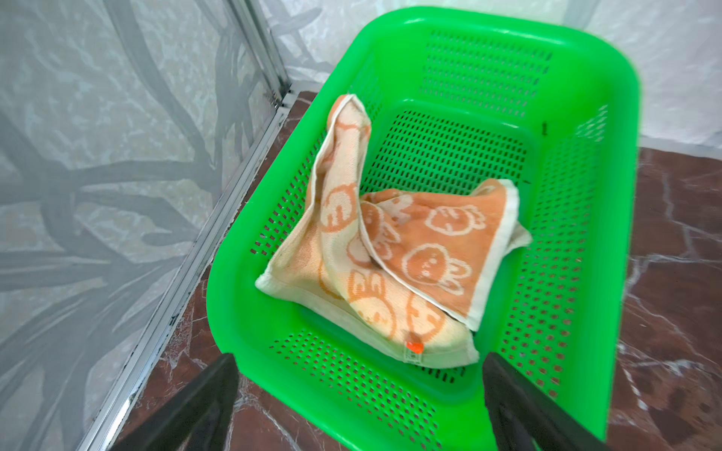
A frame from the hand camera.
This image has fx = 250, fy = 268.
Q: In which horizontal direction in the image should the gripper be moved to increase its clearance from the cloth at pixel (389, 260)?
A: left
Q: Could the fingertips reach the green basket at pixel (490, 96) only by traveling more than 50 cm in a straight line? Yes or no?
A: No
Q: For reaching the cloth at pixel (389, 260), does the green basket at pixel (490, 96) go up or down in the picture?
A: down
